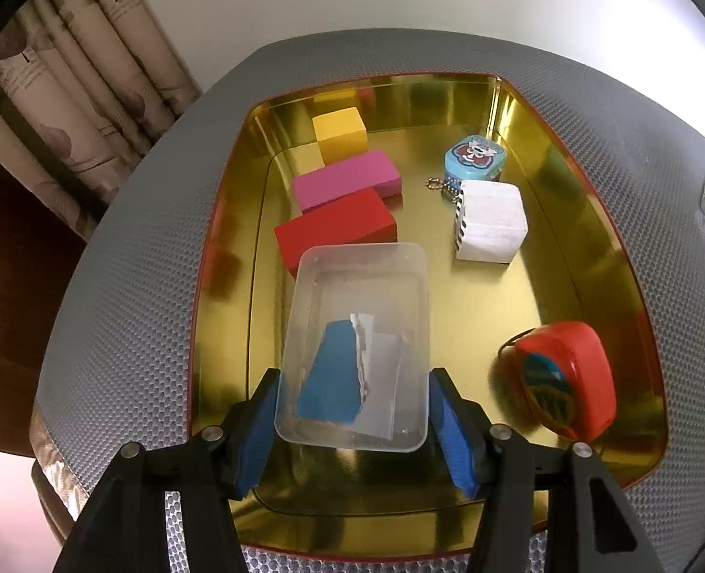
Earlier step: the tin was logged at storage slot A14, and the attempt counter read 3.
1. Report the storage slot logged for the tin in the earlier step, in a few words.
Slot A14
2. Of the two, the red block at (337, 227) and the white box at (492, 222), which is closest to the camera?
The white box
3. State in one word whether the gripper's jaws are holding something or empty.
Holding
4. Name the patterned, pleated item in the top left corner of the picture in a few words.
A curtain
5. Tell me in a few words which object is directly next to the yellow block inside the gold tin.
The pink block
